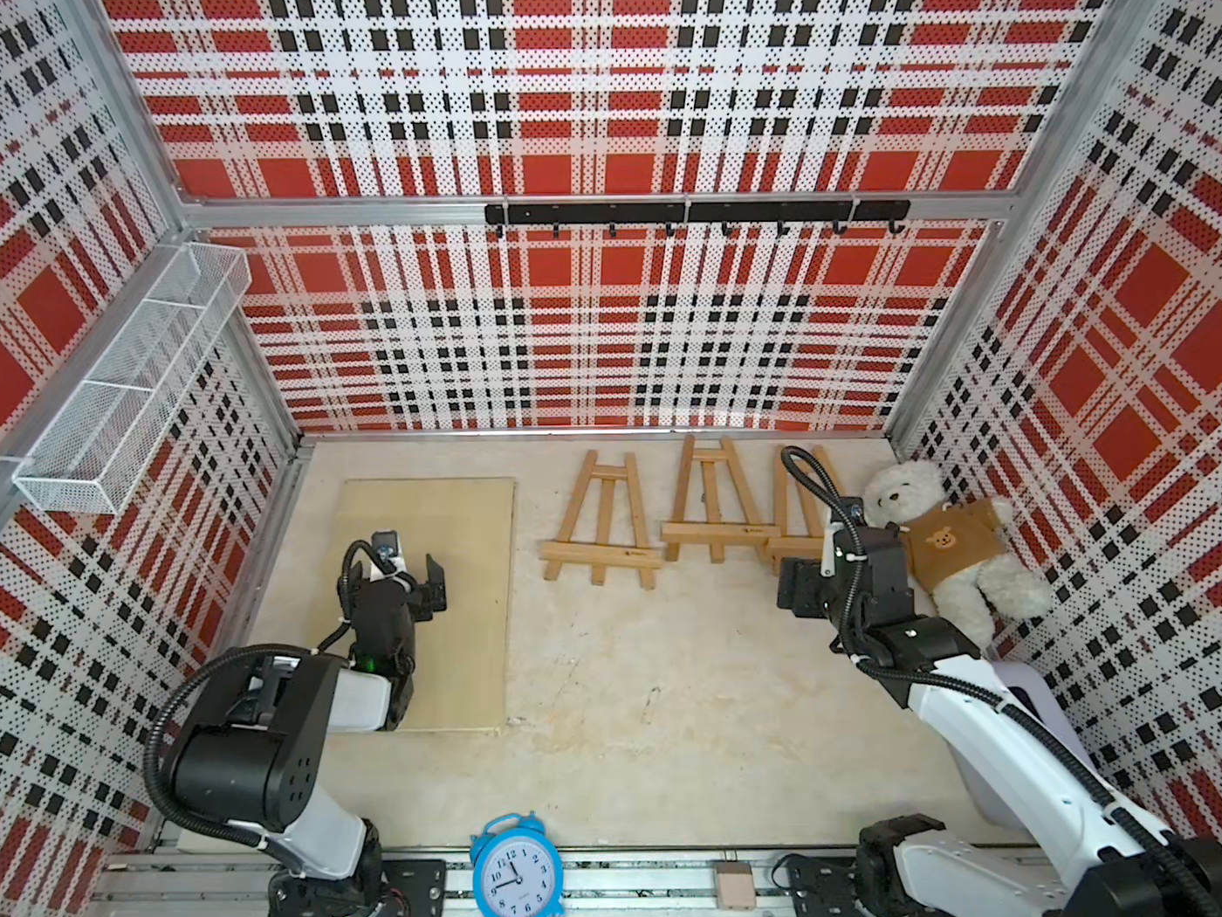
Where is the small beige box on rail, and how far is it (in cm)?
(734, 879), 74.8 cm
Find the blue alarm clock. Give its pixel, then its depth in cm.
(518, 864), 75.0 cm
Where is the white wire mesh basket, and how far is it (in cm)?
(93, 444), 70.7 cm
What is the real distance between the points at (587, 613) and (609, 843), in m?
0.322
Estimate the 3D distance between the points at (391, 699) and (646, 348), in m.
0.741
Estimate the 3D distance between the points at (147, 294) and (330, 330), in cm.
31.5
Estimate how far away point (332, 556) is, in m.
1.041
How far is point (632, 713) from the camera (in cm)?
89.2
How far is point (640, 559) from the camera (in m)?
1.013
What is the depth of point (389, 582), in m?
0.760
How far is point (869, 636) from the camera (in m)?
0.613
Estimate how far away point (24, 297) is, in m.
0.663
